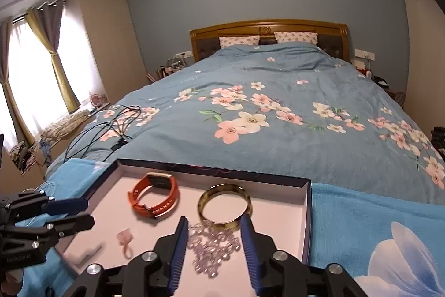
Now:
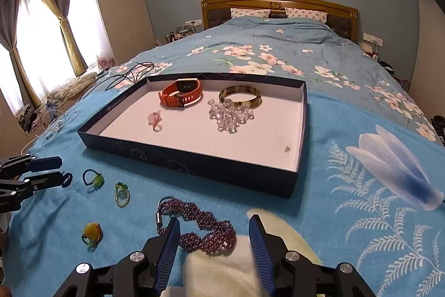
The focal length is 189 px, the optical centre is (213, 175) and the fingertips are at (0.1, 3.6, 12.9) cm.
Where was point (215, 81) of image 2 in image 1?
[194, 176]
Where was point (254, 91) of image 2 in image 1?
[242, 191]
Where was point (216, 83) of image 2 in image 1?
[195, 178]
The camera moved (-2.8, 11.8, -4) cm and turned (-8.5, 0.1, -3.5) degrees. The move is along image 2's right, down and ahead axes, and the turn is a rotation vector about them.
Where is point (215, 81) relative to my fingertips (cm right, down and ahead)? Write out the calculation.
Match in image 1: (194, 176)
Lens distortion: too large to triangulate
Estimated depth ≈ 28.4 cm
Right of the camera ≈ 0.3 cm
Down from the camera ≈ -15.5 cm
Offset = (right, down, depth) − fingertips = (0.3, -15.5, 28.4) − (0.1, 3.6, 12.9) = (0.2, -19.1, 15.5) cm
Between the fingers? no
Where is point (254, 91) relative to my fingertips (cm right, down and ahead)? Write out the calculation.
Match in image 1: (242, 191)
Lens distortion: too large to triangulate
Estimated depth ≈ 26.4 cm
Right of the camera ≈ 6.3 cm
Down from the camera ≈ -12.9 cm
Offset = (right, down, depth) − fingertips = (6.3, -12.9, 26.4) − (0.1, 3.6, 12.9) = (6.2, -16.5, 13.5) cm
Between the fingers? no
